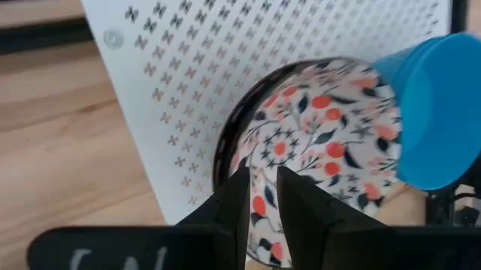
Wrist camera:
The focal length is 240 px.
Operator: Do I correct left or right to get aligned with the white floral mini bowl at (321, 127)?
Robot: right
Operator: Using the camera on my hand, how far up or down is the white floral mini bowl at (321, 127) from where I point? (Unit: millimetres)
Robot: up: 4 mm
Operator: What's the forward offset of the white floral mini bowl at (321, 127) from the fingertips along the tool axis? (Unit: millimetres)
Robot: 66 mm
